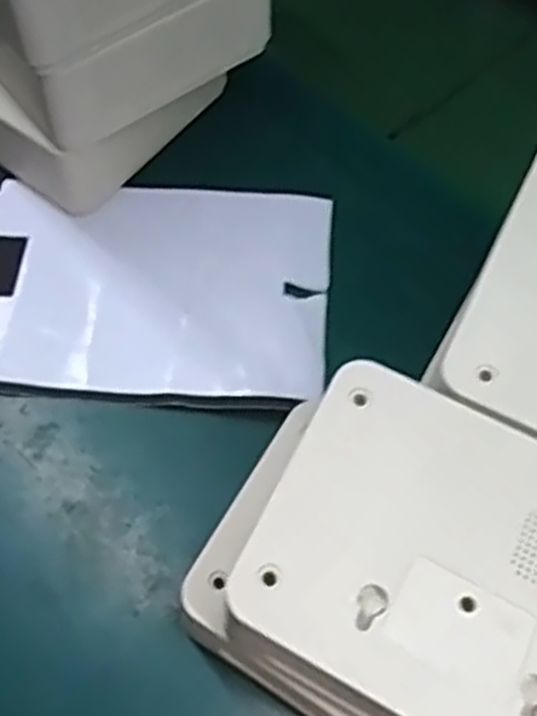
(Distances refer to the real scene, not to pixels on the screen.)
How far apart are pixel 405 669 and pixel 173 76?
301mm

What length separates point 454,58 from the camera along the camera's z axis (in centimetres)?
54.5

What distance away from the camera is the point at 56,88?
372 millimetres

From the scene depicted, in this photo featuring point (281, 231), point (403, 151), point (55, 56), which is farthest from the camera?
point (403, 151)

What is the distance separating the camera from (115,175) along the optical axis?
455 mm

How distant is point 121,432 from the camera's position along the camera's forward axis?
15.96 inches

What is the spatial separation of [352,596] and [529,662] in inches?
2.16

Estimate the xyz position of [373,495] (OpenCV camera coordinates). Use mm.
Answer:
(35, 45, 287)

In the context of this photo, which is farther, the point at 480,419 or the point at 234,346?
the point at 234,346

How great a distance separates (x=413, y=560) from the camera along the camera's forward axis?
0.28 m

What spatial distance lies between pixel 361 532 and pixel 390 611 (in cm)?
2.5

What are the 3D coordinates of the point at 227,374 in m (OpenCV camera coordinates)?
(-0.021, 0.007, 0.418)

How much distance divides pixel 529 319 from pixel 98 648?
0.745ft

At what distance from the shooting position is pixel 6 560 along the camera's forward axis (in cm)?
38.1

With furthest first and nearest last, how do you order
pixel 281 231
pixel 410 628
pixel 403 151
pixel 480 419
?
pixel 403 151
pixel 281 231
pixel 480 419
pixel 410 628

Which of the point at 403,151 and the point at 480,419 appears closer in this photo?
the point at 480,419

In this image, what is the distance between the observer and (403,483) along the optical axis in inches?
11.39

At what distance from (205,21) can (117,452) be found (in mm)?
221

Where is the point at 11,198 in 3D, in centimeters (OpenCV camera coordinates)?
(-15.1, -9.4, 46.8)

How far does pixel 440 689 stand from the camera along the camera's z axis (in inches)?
10.31

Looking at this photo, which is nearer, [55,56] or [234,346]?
[55,56]

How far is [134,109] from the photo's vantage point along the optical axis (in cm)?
41.9

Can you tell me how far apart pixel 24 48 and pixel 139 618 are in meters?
0.25
